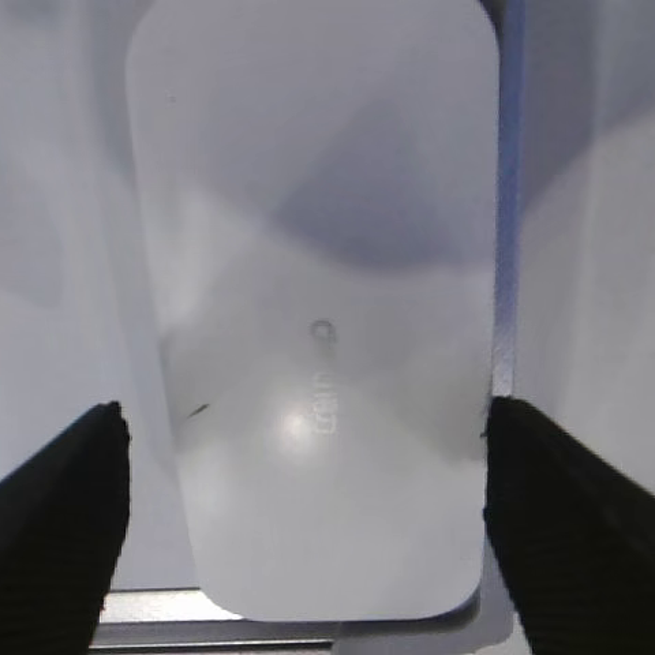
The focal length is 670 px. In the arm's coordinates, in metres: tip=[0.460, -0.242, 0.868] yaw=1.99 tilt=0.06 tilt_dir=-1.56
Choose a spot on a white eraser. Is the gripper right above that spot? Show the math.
White eraser: at (314, 273)
Going straight down, the gripper lands at: (304, 427)
Offset right in the picture ~ 0.001 m
Offset up in the picture ~ 0.030 m
Picture right, in the arm's axes = (cos(yaw), sin(yaw)) = (cos(1.99), sin(1.99)) = (-0.407, 0.913)
Picture up, in the arm's axes = (-sin(yaw), cos(yaw)) = (-0.913, -0.407)
Move = offset right * picture right + offset up * picture up = 0.001 * (-0.407, 0.913) + 0.030 * (-0.913, -0.407) = (-0.028, -0.011) m
New position = tip + move = (0.460, -0.242) + (-0.028, -0.011) = (0.432, -0.253) m
Length of the move = sqrt((-0.028)**2 + (-0.011)**2) = 0.030 m
Lined up (within 0.02 m)? 0.030 >= 0.02, so no
